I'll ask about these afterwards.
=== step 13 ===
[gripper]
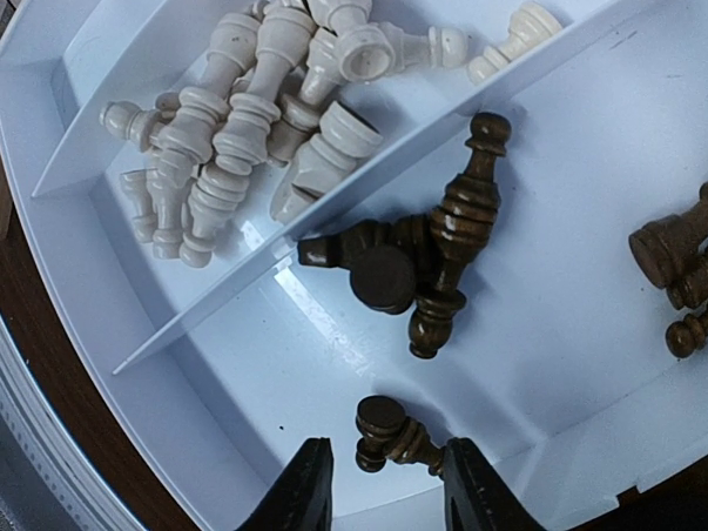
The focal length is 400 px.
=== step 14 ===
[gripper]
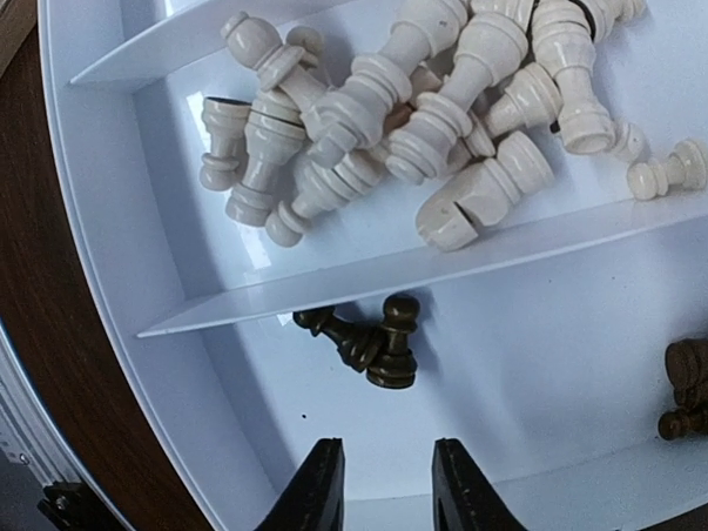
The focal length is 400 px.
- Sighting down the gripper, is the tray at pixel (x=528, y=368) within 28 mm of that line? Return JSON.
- {"value": false}
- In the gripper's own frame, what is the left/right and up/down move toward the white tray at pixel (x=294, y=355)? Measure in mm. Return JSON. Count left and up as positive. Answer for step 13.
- {"left_mm": 32, "up_mm": 0}
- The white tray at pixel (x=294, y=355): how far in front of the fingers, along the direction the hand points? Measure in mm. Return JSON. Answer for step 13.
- {"value_mm": 43}
